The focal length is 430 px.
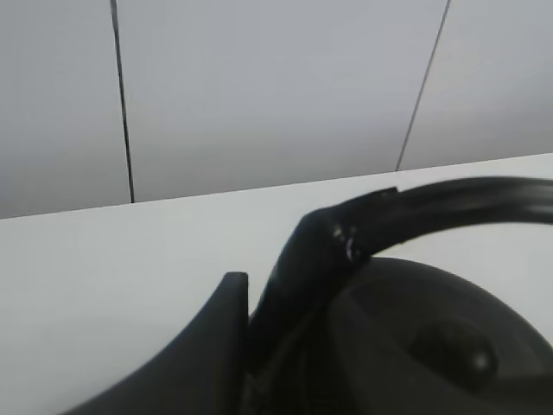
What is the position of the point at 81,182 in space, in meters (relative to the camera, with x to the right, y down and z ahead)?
(-0.229, -0.007, 0.508)

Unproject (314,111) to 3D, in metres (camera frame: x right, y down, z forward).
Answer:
(0.052, -0.099, 0.553)

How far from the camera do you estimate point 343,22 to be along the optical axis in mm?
498

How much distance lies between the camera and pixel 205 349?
77mm

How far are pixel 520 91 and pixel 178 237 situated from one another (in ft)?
1.80

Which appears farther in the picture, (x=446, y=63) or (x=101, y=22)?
(x=446, y=63)

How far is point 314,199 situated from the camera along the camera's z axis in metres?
0.48

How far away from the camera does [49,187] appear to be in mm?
498

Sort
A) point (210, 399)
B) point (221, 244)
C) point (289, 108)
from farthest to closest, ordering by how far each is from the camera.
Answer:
point (289, 108)
point (221, 244)
point (210, 399)

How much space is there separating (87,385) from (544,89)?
0.71m

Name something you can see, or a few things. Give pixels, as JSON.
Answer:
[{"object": "lid", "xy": [431, 346]}]

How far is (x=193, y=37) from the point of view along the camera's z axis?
461mm

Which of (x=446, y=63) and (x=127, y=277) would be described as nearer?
(x=127, y=277)

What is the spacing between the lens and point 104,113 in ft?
1.55

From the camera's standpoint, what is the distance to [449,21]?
0.54m

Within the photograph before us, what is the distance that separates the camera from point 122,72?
0.46 meters

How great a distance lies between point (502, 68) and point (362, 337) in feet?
2.10

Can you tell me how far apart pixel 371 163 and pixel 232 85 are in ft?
0.81
